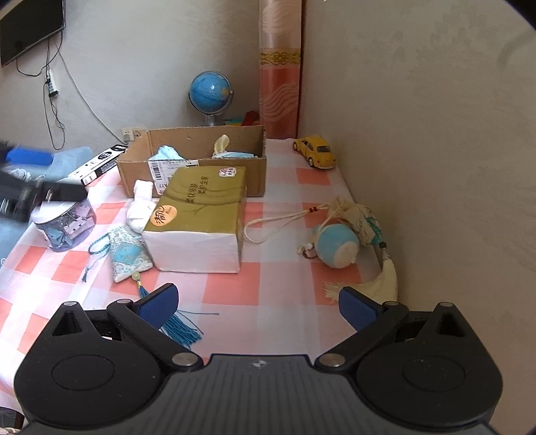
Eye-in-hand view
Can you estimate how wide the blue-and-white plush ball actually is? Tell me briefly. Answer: 45 millimeters or so.
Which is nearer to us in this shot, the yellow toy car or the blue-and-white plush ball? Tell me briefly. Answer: That's the blue-and-white plush ball.
